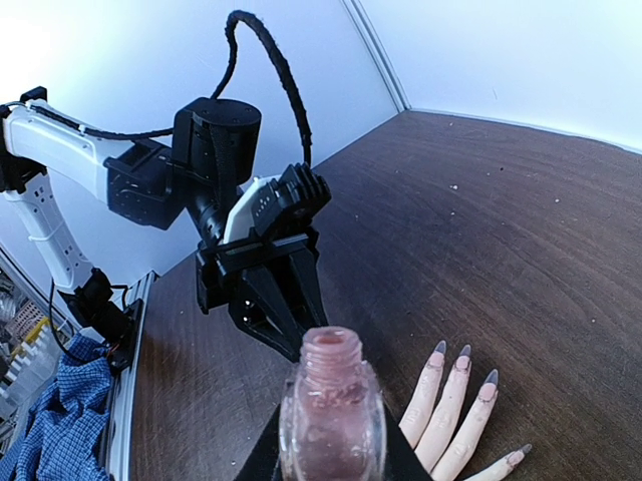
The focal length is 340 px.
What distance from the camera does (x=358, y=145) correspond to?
69.4cm

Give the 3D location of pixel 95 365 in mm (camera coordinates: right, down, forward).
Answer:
(-359, 198, 423)

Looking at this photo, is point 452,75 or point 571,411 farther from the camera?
point 452,75

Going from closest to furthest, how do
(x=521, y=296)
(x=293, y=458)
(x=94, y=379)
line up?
(x=293, y=458) < (x=521, y=296) < (x=94, y=379)

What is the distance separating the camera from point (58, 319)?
0.662 metres

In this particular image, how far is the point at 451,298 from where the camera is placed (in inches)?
11.39

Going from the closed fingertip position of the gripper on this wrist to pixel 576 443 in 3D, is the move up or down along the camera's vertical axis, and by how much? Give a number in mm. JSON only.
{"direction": "down", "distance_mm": 72}

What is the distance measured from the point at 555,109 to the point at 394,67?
0.423 metres

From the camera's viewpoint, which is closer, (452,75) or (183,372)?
(183,372)

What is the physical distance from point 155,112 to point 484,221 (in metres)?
0.633

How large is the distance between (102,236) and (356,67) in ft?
2.315

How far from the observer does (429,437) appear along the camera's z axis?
179 mm

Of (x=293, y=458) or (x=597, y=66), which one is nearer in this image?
(x=293, y=458)

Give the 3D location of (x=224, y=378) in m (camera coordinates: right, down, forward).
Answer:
(-0.113, 0.156, 0.348)

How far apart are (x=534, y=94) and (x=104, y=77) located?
0.780 m

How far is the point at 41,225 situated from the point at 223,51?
0.485 metres

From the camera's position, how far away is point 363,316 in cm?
32.7

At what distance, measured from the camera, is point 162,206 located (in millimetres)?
283

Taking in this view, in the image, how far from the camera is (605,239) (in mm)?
237

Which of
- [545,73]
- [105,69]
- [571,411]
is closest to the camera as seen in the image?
[571,411]

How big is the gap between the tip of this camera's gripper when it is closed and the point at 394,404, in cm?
17.0

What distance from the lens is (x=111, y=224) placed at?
659 millimetres

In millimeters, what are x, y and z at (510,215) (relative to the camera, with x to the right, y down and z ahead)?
(197, -24, 328)

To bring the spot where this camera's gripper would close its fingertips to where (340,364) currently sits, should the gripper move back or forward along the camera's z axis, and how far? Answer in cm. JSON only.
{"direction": "back", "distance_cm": 3.0}

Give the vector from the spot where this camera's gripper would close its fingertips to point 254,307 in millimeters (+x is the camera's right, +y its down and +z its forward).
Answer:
(-54, -4, 150)

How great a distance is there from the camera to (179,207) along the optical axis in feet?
1.000

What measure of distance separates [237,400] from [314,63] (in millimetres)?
679
